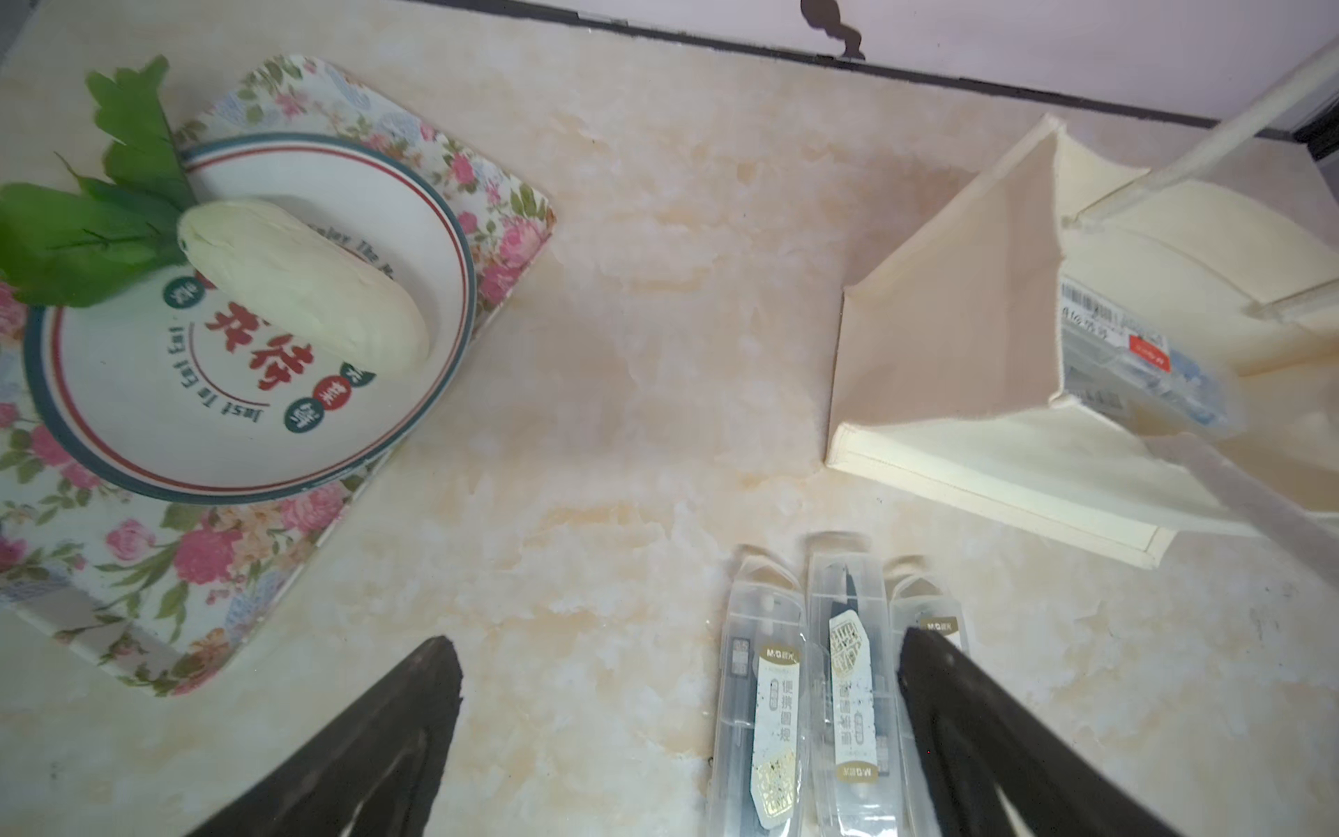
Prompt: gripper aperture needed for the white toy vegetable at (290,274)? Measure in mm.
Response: 46

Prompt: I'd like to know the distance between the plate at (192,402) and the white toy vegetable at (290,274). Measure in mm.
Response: 87

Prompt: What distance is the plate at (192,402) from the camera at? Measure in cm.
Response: 23.6

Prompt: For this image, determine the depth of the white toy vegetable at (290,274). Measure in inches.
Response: 8.6

